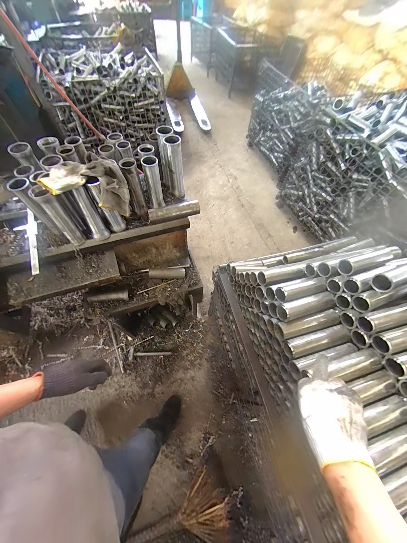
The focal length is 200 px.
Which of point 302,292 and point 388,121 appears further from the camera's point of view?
point 388,121

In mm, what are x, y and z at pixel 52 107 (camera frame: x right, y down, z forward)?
(-1160, -1265, 1509)

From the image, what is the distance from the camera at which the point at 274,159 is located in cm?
201.3

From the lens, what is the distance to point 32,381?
0.404 m

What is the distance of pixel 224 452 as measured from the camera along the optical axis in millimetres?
1028

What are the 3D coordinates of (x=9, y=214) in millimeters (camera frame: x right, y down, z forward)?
(-691, -204, 699)

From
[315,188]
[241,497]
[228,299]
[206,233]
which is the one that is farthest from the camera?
[206,233]

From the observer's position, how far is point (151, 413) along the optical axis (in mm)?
1133

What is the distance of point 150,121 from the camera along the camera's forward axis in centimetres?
182.6

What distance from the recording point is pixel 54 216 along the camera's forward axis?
538 mm

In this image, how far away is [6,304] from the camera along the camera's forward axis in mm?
628

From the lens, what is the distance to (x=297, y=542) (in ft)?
1.845

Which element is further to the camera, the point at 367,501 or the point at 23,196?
the point at 23,196

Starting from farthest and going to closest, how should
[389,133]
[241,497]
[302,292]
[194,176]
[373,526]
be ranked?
[194,176]
[389,133]
[241,497]
[302,292]
[373,526]

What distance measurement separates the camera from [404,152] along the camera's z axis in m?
1.039

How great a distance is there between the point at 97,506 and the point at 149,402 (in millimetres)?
1049

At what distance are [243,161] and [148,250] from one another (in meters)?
2.063

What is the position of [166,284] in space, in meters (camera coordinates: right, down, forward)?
(-0.172, 0.060, 0.923)

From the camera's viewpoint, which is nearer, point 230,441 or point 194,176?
point 230,441

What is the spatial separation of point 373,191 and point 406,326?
1.068m

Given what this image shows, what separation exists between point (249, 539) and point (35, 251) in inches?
59.66

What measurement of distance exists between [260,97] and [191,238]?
1.674 metres

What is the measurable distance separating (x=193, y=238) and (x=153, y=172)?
1.154 meters
